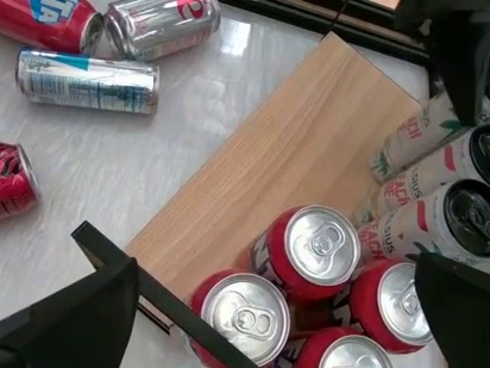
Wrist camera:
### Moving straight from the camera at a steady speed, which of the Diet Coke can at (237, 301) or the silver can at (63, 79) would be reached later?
the silver can

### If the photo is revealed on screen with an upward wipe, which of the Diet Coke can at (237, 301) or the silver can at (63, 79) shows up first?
the Diet Coke can

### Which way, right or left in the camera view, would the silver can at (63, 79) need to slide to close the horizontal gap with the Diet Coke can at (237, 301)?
right

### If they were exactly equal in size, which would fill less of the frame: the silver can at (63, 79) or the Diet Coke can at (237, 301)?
the silver can

